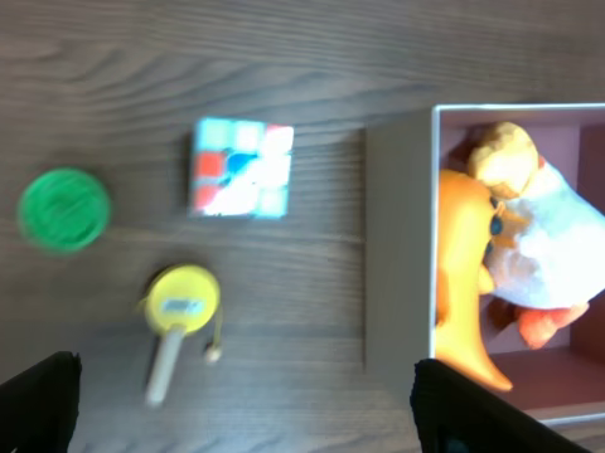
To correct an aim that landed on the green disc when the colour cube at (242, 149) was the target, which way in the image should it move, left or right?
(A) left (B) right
B
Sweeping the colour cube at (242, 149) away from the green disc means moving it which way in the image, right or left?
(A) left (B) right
B
